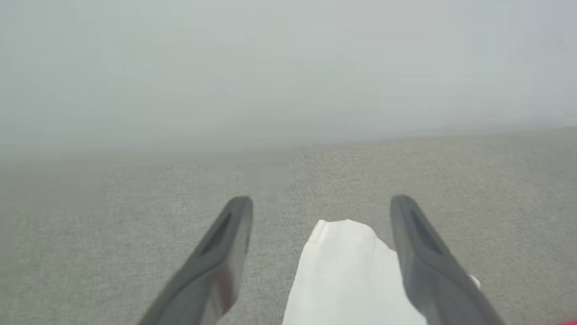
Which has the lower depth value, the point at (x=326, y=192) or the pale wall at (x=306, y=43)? point at (x=326, y=192)
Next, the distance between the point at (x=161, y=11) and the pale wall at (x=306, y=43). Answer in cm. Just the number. 17.1
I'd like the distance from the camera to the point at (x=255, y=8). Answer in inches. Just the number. 16.9
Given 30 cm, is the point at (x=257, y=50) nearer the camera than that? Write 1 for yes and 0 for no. 0
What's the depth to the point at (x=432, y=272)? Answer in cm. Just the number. 7.3
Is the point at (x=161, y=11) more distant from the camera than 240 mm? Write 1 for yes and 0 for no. 1
